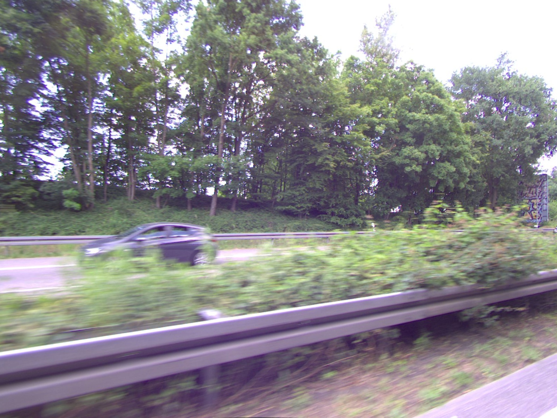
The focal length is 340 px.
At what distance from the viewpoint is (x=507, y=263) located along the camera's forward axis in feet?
13.2

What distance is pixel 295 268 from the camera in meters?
3.56

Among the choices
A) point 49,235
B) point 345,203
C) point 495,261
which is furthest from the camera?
point 345,203

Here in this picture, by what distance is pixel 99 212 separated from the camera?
1777cm

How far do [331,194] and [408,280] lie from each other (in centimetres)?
2281

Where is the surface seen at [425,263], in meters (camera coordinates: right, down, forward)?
(1.44, 0.51, 3.43)

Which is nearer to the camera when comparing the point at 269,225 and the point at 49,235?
the point at 49,235

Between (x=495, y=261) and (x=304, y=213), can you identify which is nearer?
(x=495, y=261)

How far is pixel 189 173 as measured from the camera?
2014 cm

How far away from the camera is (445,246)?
13.2ft

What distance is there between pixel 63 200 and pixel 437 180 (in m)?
30.8

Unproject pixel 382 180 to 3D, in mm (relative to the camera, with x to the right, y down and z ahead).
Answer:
(8550, -2214, 28749)

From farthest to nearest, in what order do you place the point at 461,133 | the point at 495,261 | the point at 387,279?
the point at 461,133, the point at 495,261, the point at 387,279

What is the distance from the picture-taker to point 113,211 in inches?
676

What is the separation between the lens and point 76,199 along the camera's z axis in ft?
57.6

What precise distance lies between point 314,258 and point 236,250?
8218 mm

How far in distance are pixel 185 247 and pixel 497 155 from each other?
33267 millimetres

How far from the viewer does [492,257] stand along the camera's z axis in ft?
12.6

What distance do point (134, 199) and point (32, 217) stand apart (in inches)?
213

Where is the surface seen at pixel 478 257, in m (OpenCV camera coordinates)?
(2.09, 0.49, 3.70)

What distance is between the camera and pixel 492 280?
4.14 metres

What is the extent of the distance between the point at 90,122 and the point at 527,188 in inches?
1806

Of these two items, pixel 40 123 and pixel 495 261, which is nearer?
pixel 495 261
